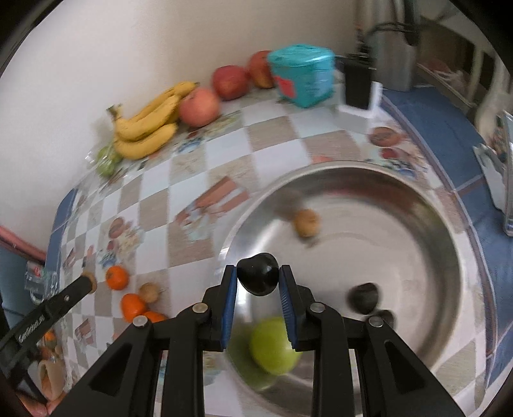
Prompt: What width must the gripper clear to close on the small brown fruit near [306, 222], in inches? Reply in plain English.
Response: The breadth of the small brown fruit near [306, 222] is about 0.9 inches.

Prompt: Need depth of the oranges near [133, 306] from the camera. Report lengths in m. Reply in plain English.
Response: From the lens, the oranges near [133, 306] is about 0.180 metres away.

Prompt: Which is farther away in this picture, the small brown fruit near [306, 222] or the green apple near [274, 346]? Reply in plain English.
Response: Of the small brown fruit near [306, 222] and the green apple near [274, 346], the one farther from the camera is the small brown fruit.

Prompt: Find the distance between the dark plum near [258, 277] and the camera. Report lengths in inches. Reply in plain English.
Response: The dark plum near [258, 277] lies at roughly 4.6 inches from the camera.

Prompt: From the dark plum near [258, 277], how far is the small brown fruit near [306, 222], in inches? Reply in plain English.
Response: The actual distance between the dark plum near [258, 277] and the small brown fruit near [306, 222] is close to 3.0 inches.

